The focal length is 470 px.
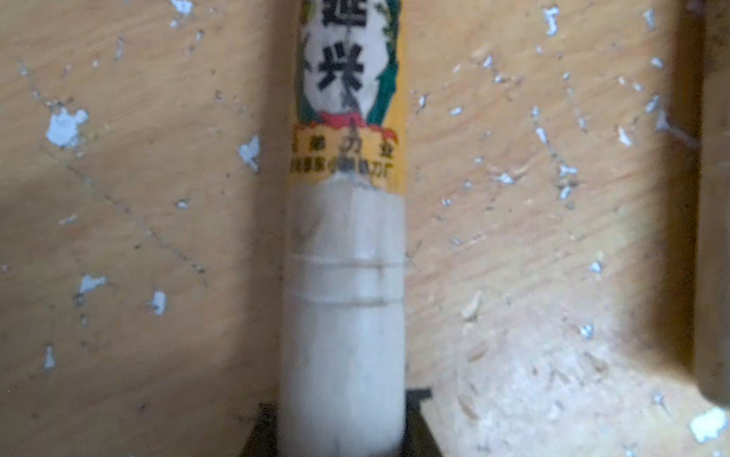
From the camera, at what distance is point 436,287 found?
0.346ft

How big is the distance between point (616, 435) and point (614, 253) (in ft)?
0.119

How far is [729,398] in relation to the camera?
99 mm

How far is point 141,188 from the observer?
0.320 ft

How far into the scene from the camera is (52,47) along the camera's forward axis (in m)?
0.095

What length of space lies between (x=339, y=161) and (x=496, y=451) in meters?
0.067

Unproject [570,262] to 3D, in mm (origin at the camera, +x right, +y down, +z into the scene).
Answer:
(45, 6, 109)

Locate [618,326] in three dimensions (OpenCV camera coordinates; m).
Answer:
(0.055, 0.019, 0.111)

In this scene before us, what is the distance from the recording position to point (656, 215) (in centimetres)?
11.2

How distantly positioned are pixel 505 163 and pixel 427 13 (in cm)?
3.7

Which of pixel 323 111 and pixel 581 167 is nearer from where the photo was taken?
pixel 323 111

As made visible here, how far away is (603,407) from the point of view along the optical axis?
4.35 inches

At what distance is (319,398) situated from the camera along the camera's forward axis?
0.085 m

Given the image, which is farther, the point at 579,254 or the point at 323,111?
the point at 579,254

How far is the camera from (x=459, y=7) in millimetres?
106

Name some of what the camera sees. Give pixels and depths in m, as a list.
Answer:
- labelled sickle (346,51): 0.085 m

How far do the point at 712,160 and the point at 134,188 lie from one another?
0.123 m
